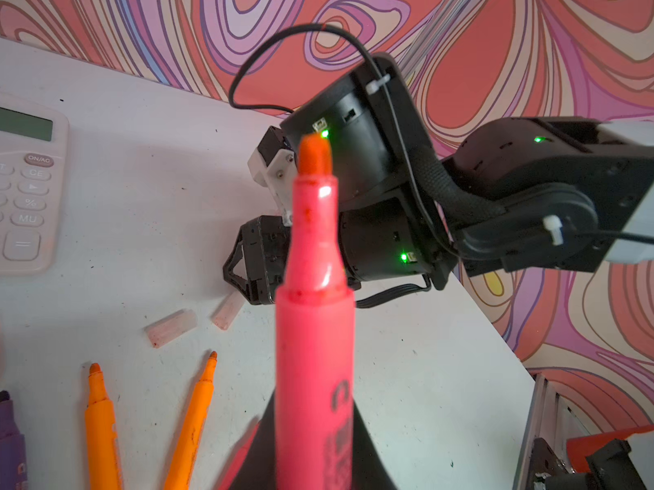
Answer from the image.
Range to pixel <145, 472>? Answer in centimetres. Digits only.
17.3

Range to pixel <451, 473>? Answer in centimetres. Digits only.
32.5

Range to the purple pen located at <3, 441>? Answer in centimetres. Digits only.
13.8

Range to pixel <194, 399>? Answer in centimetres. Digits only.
20.4

